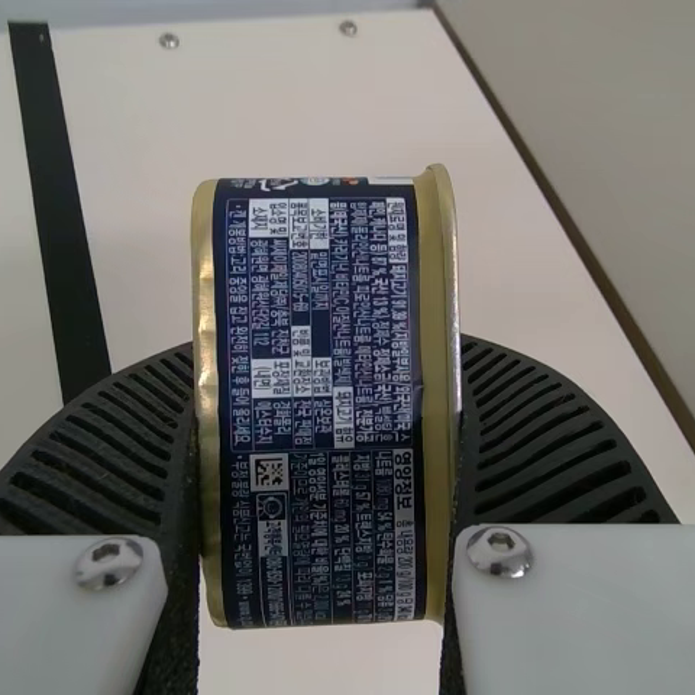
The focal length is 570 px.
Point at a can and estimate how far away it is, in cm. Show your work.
Location: (327, 362)
Edges: (321, 178), (335, 623)
Size in pixels = √((335 - 321)² + (623 - 178)²) = 445 px
Real size ≈ 7.5 cm
Distance = focal length × real size / size in pixels = 570 × 7.5 / 445 = 9.6 cm
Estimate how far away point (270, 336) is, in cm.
9.3
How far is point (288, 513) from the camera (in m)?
0.093
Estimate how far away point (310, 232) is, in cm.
9.4
